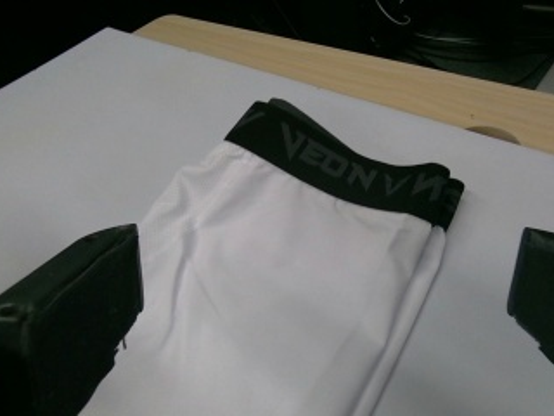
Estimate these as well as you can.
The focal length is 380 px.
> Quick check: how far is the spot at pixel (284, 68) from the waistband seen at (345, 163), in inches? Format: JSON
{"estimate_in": 9.3}
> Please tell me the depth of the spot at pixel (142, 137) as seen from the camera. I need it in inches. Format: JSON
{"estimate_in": 14.0}
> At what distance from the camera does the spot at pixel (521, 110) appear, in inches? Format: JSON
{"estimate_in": 12.0}
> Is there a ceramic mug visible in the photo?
No, there is no ceramic mug visible in the photo.
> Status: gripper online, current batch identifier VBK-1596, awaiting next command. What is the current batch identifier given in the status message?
The current batch identifier is VBK-1596.
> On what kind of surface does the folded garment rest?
The folded garment rests on a flat white surface.
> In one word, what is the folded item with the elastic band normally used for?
Wearing
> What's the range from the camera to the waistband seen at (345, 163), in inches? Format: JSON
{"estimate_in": 9.4}
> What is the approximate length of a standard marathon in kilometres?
A standard marathon is approximately 42.2 kilometres long.
